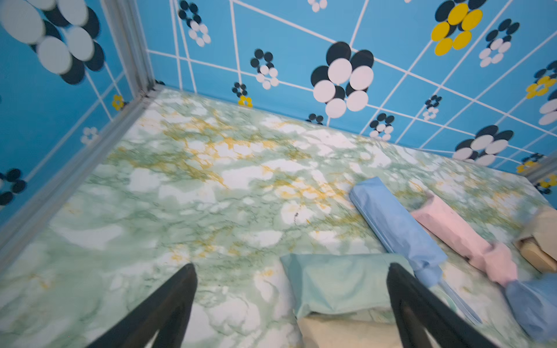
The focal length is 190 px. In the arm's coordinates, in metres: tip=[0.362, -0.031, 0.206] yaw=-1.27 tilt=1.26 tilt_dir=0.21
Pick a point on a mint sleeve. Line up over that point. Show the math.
Mint sleeve: at (340, 283)
Spot straight below the gripper: (245, 329)
Gap right in the picture ≈ 0.107 m
Gap up in the picture ≈ 0.041 m
Picture right, in the arm's axes = (cos(yaw), sin(yaw)) = (cos(-1.27), sin(-1.27)) = (0.296, -0.955)
Picture up, in the arm's axes = (-sin(yaw), cos(yaw)) = (0.955, 0.296)
Move = gap right × picture right + gap up × picture up = 0.107 × (0.296, -0.955) + 0.041 × (0.955, 0.296) = (0.071, -0.090) m
New position = tip + move = (0.362, -0.031) + (0.071, -0.090) = (0.433, -0.121) m
Length of the move = √(0.071² + (-0.090)²) = 0.115 m
Lined up to begin with (within 0.02 m)? 0.115 ≥ 0.02, so no
